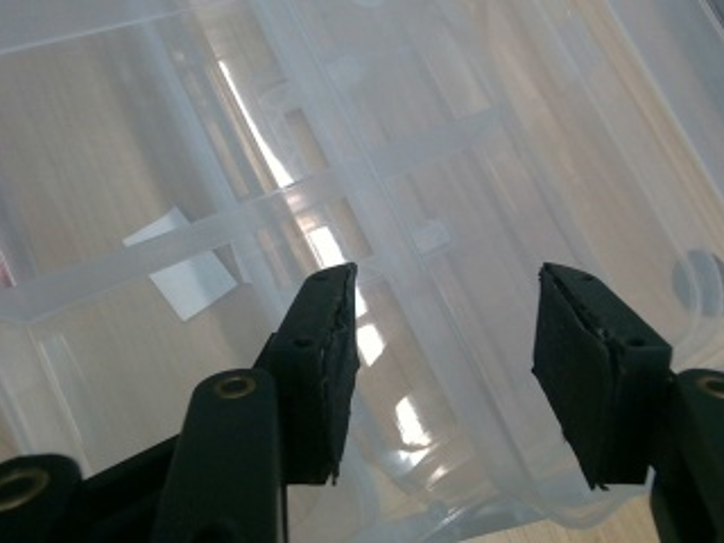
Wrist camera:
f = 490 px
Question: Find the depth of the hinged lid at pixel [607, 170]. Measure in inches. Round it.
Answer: Along the camera's viewing axis, the hinged lid at pixel [607, 170] is 12in out.

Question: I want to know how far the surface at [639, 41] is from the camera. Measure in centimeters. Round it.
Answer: The surface at [639, 41] appears at a camera distance of 35cm.

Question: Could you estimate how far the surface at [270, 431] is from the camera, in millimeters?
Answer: From the viewpoint of this photo, the surface at [270, 431] is 62mm away.

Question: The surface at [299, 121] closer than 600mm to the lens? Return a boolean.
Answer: true

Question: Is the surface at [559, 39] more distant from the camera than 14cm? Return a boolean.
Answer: true

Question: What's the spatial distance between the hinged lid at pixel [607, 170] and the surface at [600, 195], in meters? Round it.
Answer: The estimated distance from the surface at [600, 195] to the hinged lid at pixel [607, 170] is 0.02m.

